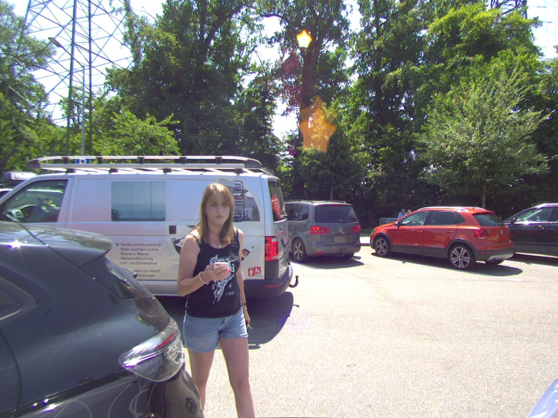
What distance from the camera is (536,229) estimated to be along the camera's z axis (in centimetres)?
921

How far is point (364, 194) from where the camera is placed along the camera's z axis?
81.3 ft

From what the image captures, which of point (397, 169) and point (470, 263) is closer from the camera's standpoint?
point (470, 263)

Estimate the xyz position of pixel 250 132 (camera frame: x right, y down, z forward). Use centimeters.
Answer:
(-209, -556, 2630)

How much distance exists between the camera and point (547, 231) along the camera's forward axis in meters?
8.93

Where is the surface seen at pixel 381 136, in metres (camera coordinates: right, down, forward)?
(9.22, -6.30, 30.70)

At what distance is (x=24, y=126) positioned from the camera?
1900 inches

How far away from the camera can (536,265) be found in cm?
851

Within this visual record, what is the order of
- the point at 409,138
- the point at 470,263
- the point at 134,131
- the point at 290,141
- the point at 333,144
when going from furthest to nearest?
the point at 290,141
the point at 409,138
the point at 134,131
the point at 333,144
the point at 470,263

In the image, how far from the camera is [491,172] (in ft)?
58.7

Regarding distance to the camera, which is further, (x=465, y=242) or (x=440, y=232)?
(x=440, y=232)

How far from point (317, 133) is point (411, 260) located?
10871mm

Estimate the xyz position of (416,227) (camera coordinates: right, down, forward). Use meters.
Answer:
(3.74, 0.49, 9.25)

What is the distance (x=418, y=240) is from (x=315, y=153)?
10138 mm

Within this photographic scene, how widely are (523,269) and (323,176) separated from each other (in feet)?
37.4

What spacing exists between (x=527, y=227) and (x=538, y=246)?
0.56m

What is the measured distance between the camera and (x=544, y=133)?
20063 millimetres

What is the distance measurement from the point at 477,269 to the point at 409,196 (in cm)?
1646

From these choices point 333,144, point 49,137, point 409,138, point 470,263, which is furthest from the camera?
point 49,137

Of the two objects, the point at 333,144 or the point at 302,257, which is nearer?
the point at 302,257

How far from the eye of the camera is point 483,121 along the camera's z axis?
16.6 meters

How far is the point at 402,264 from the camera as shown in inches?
339

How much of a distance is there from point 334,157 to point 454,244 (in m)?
10.6
